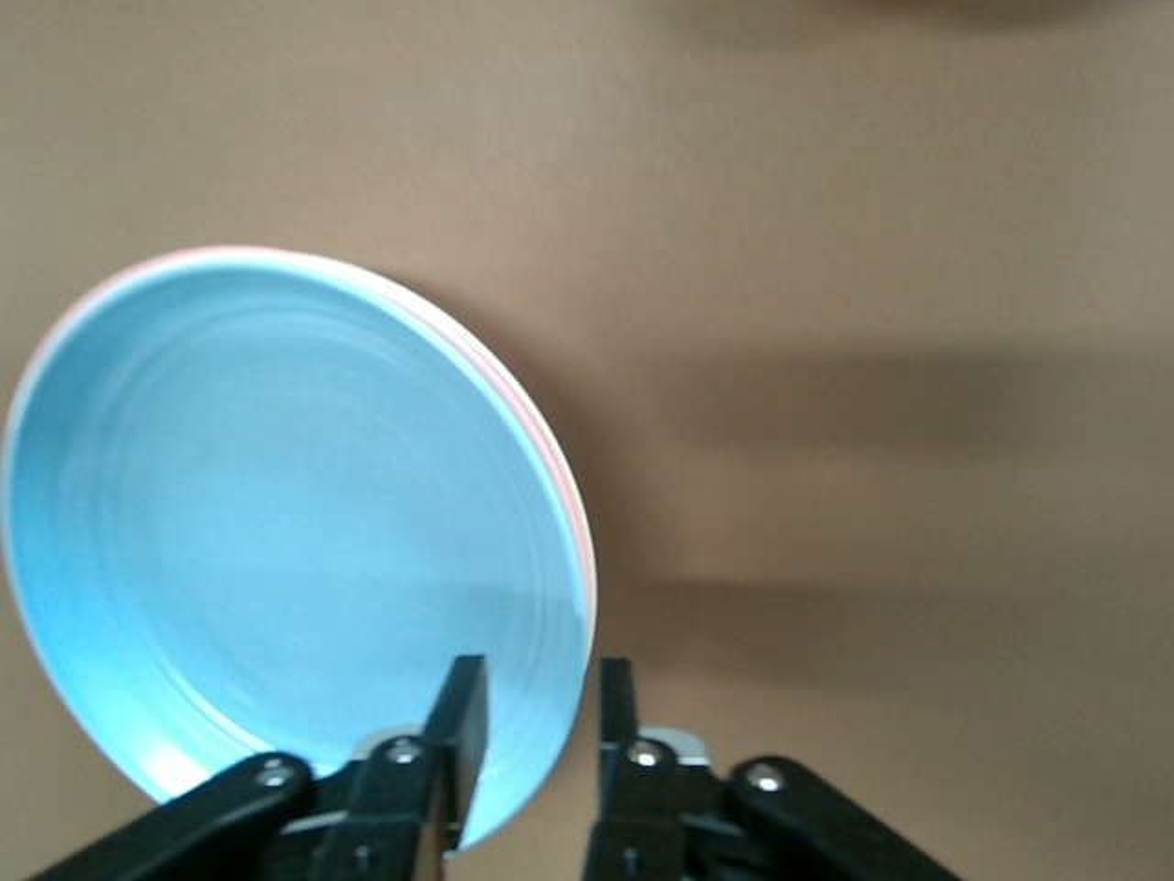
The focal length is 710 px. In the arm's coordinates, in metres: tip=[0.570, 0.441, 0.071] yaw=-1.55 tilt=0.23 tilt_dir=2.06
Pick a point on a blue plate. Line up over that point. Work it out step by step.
Blue plate: pixel (277, 549)
Going straight down, the gripper lands at: (580, 623)
Error right in the image ≈ -0.105 m
Error up in the image ≈ 0.010 m
Image right, in the arm's axes = (cos(yaw), sin(yaw)) = (cos(-1.55), sin(-1.55)) = (0.021, -1.000)
Image up, in the arm's axes = (-sin(yaw), cos(yaw)) = (1.000, 0.021)
Move = error right · image right + error up · image up = -0.105 · (0.021, -1.000) + 0.010 · (1.000, 0.021) = (0.008, 0.105) m
Target = tip + move = (0.570, 0.441) + (0.008, 0.105) = (0.578, 0.546) m
Length of the move = √(0.008² + 0.105²) = 0.105 m
Already lined up (within 0.02 m)? 0.105 ≥ 0.02, so no
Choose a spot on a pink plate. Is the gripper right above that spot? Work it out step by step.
Pink plate: pixel (575, 524)
Going straight down, the gripper lands at: (580, 623)
Error right in the image ≈ 0.000 m
Error up in the image ≈ 0.031 m
Image right, in the arm's axes = (cos(yaw), sin(yaw)) = (cos(-1.55), sin(-1.55)) = (0.021, -1.000)
Image up, in the arm's axes = (-sin(yaw), cos(yaw)) = (1.000, 0.021)
Move = error right · image right + error up · image up = 0.000 · (0.021, -1.000) + 0.031 · (1.000, 0.021) = (0.031, 0.001) m
Target = tip + move = (0.570, 0.441) + (0.031, 0.001) = (0.601, 0.442) m
Length of the move = √(0.031² + 0.001²) = 0.031 m
Lined up (within 0.02 m)? 0.031 ≥ 0.02, so no
